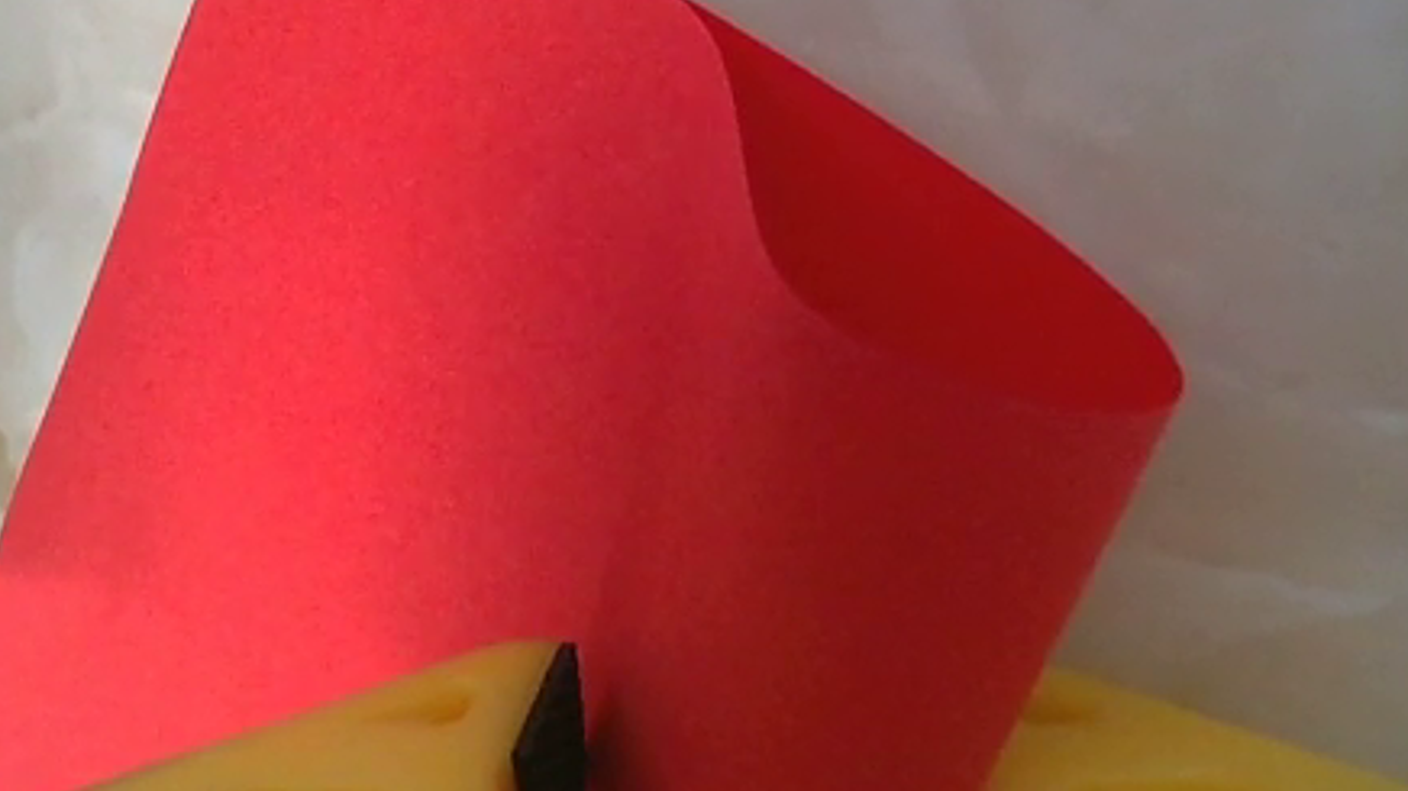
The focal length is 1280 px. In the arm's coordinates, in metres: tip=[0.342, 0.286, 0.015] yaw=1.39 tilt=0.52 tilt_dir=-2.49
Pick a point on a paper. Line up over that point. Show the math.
Paper: at (476, 308)
Spot straight below the gripper: (742, 703)
Offset right in the picture ~ -0.023 m
Offset up in the picture ~ 0.027 m
Picture right, in the arm's axes = (cos(yaw), sin(yaw)) = (cos(1.39), sin(1.39)) = (0.180, 0.984)
Picture up, in the arm's axes = (-sin(yaw), cos(yaw)) = (-0.984, 0.180)
Move = offset right * picture right + offset up * picture up = -0.023 * (0.180, 0.984) + 0.027 * (-0.984, 0.180) = (-0.031, -0.018) m
New position = tip + move = (0.342, 0.286) + (-0.031, -0.018) = (0.311, 0.268) m
Distance to move = sqrt((-0.031)**2 + (-0.018)**2) = 0.036 m
Lined up before moving (within 0.02 m)? 0.036 >= 0.02, so no
